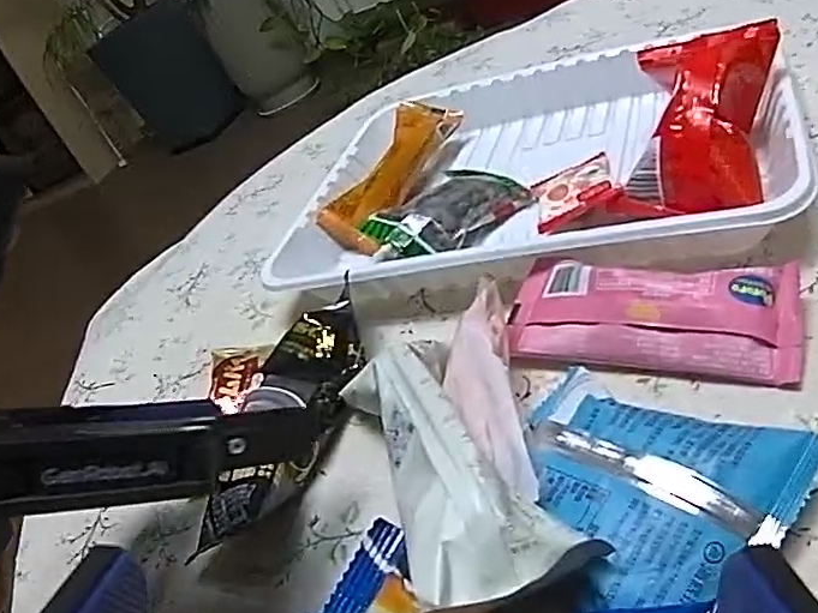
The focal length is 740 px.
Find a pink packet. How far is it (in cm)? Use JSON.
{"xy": [729, 323], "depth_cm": 24.5}
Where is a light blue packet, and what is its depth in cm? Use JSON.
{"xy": [669, 556], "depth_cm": 18.3}
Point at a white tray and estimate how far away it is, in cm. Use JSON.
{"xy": [549, 118], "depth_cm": 45.0}
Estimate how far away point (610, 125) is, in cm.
41.3
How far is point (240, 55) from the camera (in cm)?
222.6
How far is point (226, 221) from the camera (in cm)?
55.5
